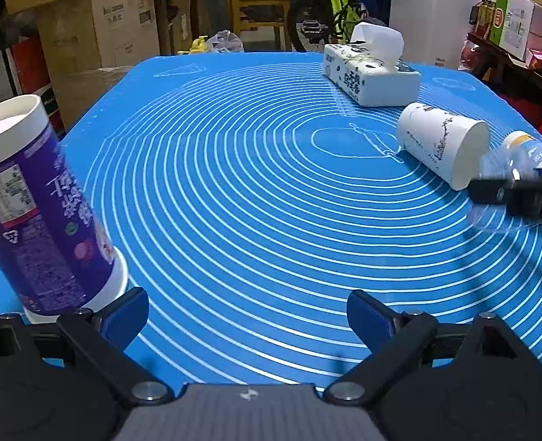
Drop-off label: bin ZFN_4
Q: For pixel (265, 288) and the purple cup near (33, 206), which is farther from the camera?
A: Pixel (265, 288).
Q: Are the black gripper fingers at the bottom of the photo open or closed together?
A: Open, spread apart
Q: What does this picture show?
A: A black gripper reaches over a blue surface with curved white lines, with a purple and white cylinder on the left and several white objects on the right.
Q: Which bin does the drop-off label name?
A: ZFN_4
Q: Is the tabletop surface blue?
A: Yes, it is blue.
